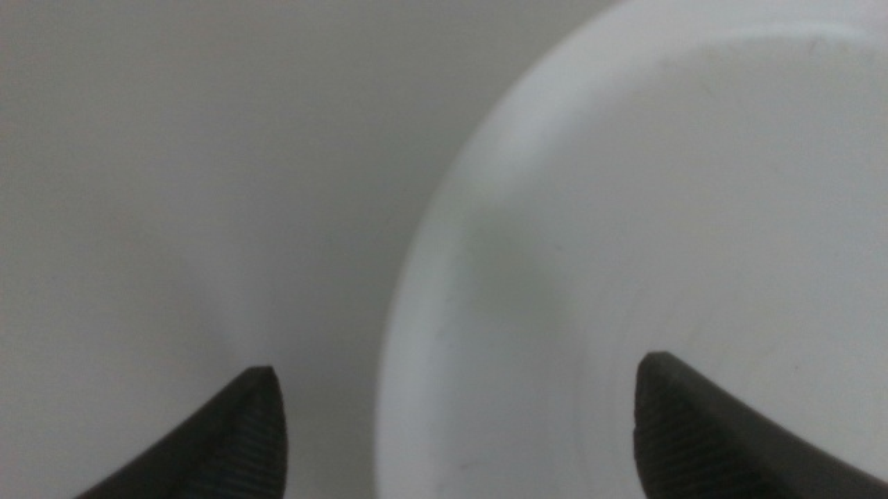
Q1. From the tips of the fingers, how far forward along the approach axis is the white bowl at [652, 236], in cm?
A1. Close to 5.2 cm.

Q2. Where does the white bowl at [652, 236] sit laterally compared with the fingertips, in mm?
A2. Just about 50 mm right.

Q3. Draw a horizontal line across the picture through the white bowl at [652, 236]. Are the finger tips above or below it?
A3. The finger tips appear below the white bowl at [652, 236] in the picture.

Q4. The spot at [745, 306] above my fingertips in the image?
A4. Yes.

